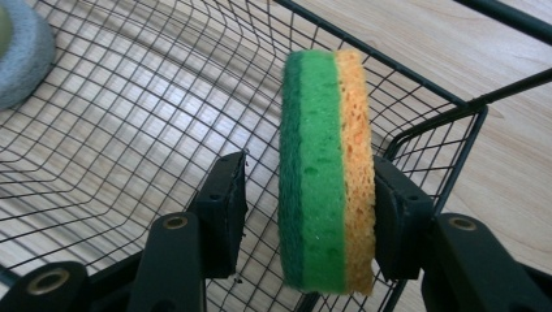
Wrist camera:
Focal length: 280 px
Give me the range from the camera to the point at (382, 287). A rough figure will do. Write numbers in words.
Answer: seventeen centimetres
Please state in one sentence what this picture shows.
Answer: The picture shows a green and yellow-orange sponge between the black jaws of a gripper, above a dark wire basket.
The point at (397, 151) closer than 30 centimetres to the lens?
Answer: yes
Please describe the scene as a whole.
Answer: A layered sponge in dark green, bright green and yellow-orange is positioned between two black gripper jaws. Beneath it is a black wire mesh basket resting on a pale wood-grain surface. A rounded, blue-grey object with a greenish centre is partly visible at the upper left edge.
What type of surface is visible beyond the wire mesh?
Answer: A light wood-grain surface.
